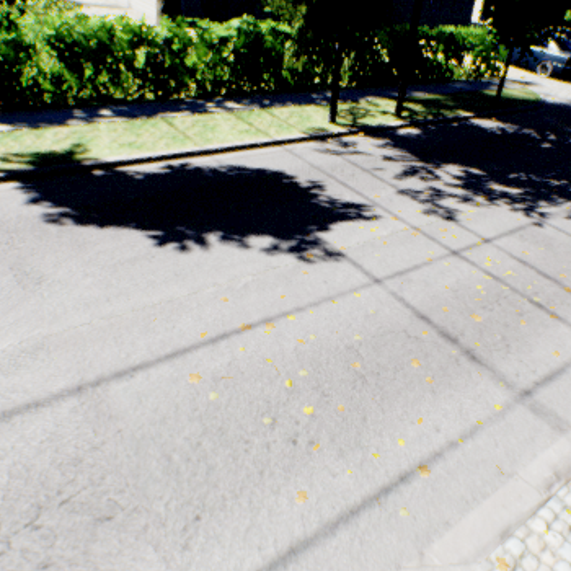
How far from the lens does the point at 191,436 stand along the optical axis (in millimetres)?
5243

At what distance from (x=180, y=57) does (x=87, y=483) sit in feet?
36.2

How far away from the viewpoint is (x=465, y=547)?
4.34 metres

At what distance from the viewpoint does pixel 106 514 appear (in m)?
4.58

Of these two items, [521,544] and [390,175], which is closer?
[521,544]

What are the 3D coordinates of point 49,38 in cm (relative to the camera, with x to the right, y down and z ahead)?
(-480, -514, 1165)

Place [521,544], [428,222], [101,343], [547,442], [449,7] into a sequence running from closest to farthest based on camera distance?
[521,544] → [547,442] → [101,343] → [428,222] → [449,7]

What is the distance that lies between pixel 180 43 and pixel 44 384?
1004cm

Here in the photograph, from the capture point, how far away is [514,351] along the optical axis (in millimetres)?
6494

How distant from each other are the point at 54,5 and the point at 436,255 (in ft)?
71.0

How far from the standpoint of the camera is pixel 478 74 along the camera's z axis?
19292mm

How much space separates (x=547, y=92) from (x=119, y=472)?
21.1 meters

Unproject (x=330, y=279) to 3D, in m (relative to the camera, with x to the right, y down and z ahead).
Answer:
(0.70, -0.08, 7.65)

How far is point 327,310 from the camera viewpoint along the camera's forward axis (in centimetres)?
702

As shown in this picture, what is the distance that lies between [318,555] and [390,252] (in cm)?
521

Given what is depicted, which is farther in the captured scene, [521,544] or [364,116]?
[364,116]

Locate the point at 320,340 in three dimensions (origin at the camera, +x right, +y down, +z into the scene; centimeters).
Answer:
(47, 69, 651)

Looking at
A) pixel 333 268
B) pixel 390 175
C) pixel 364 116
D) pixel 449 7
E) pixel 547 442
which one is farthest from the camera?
pixel 449 7

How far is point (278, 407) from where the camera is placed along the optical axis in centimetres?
558

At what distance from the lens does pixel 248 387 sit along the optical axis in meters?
5.80

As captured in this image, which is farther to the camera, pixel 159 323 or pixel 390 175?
pixel 390 175

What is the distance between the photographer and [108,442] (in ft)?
16.9

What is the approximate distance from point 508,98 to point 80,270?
16.1m
